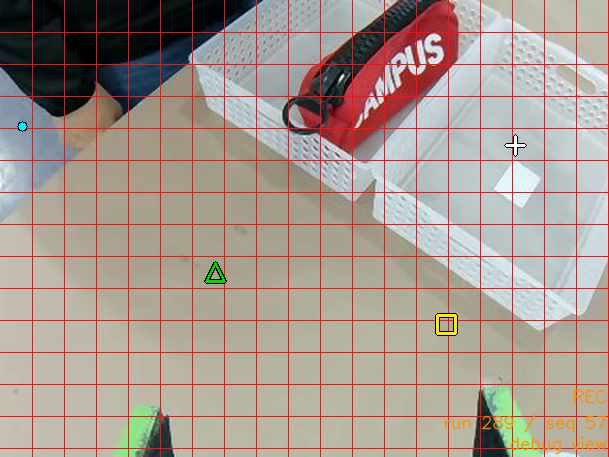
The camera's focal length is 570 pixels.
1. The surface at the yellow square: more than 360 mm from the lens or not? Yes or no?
yes
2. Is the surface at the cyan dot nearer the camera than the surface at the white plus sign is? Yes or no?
no
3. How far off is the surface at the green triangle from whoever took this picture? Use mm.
It's about 496 mm away.
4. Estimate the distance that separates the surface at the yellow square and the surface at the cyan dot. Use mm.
Around 1642 mm.
